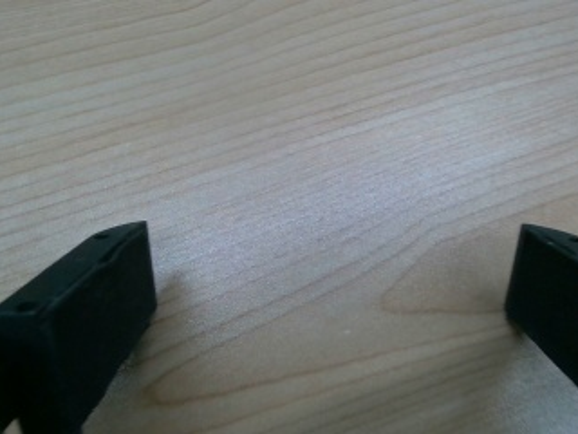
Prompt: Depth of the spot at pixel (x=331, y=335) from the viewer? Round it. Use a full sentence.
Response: Relative to the camera, the spot at pixel (x=331, y=335) sits at a depth of 4 inches.

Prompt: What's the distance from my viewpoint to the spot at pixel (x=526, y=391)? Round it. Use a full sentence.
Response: The depth of the spot at pixel (x=526, y=391) is 4 inches.

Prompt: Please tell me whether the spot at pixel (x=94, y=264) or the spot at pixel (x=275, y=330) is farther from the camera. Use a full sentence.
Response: Of the spot at pixel (x=94, y=264) and the spot at pixel (x=275, y=330), the one sitting further away is the spot at pixel (x=275, y=330).

